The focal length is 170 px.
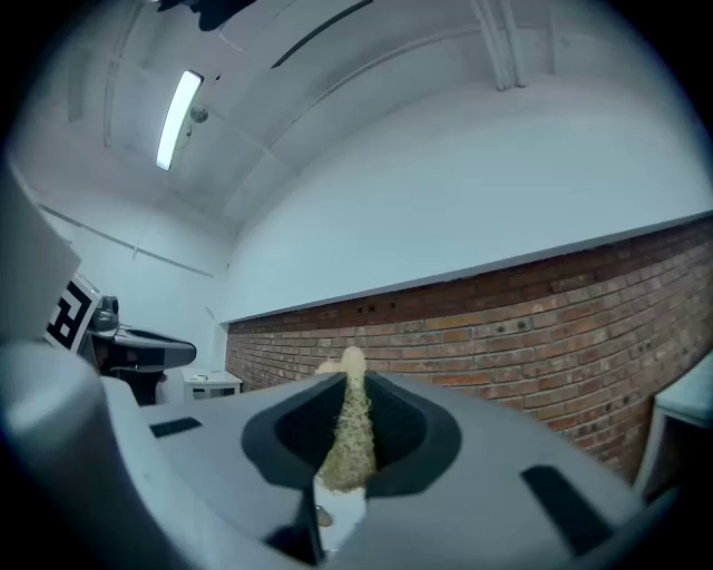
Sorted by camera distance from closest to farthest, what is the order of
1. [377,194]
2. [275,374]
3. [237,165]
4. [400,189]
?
1. [400,189]
2. [377,194]
3. [275,374]
4. [237,165]

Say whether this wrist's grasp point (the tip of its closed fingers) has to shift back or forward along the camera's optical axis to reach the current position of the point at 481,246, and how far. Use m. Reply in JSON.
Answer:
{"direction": "forward", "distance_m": 0.417}

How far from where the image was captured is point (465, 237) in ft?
1.85

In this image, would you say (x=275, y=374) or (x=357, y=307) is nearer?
(x=357, y=307)

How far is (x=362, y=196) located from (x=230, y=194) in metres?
2.18

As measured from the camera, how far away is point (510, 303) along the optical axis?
52.6cm

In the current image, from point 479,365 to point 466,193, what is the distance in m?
0.71

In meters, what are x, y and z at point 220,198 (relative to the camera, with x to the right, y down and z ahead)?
(-2.029, -1.308, 1.889)

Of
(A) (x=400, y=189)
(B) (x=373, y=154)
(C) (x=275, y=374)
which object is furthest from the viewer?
(C) (x=275, y=374)

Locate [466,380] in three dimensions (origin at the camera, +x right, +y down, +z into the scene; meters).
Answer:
(0.418, 0.359, 0.541)

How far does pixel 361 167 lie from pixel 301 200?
640 millimetres

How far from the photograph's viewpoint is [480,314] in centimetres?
58.3

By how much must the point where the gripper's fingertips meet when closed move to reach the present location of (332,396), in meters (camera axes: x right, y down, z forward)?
(-0.008, 0.011, -0.018)

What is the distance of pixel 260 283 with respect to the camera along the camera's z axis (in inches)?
54.83

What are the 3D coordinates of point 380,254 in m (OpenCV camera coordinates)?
(0.100, -0.153, 0.757)

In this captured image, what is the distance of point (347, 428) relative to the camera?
9.0cm

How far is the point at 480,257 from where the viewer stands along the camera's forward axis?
1.700 ft

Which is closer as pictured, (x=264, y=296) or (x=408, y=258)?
(x=408, y=258)

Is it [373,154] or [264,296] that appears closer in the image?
[373,154]

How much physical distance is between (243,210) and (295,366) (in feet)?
8.01

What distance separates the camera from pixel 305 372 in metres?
1.00

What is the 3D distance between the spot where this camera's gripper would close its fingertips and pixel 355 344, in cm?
79.3

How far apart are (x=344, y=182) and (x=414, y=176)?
1.775 ft

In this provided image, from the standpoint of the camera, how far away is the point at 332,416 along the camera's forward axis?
0.286ft

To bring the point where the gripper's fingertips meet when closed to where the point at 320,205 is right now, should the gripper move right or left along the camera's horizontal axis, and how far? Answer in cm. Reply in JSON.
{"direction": "left", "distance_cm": 27.9}

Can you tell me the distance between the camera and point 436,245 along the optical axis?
62.4 cm

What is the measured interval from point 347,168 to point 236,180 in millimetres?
1653
